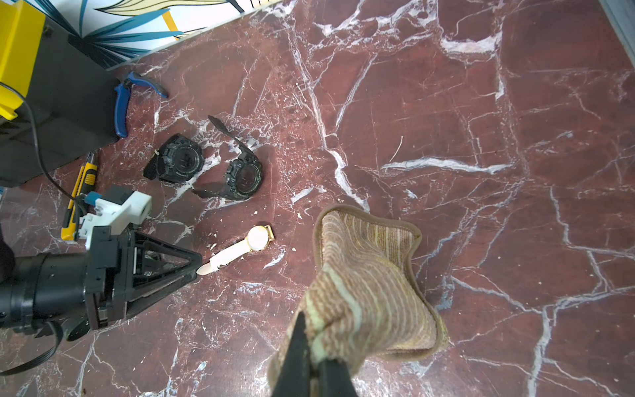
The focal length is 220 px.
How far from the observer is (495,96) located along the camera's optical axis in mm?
256

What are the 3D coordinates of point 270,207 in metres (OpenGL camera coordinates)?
(-0.057, -0.015, -0.309)

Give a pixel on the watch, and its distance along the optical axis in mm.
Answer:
(257, 238), 288 mm

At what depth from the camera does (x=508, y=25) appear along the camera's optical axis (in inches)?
10.62

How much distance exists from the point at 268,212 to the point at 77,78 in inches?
16.33

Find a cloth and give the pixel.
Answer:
[364,275]

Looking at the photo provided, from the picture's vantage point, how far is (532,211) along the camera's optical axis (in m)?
0.221

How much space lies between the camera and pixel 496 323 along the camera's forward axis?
20.9 cm

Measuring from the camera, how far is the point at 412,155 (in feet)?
0.878

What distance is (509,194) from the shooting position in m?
0.230

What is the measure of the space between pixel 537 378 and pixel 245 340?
0.289m

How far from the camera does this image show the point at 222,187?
0.340 metres

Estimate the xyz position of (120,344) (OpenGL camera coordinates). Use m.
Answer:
(-0.281, -0.205, -0.327)

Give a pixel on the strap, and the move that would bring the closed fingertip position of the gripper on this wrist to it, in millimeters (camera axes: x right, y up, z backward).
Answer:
(228, 255), offset (-109, -23, -196)

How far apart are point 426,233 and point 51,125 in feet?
1.895

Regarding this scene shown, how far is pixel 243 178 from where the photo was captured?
29.4 cm

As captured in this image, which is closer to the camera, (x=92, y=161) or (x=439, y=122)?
(x=439, y=122)

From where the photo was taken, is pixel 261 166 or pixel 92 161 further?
pixel 92 161

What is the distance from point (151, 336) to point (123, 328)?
5.8 centimetres

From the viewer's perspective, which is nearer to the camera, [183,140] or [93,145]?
[183,140]
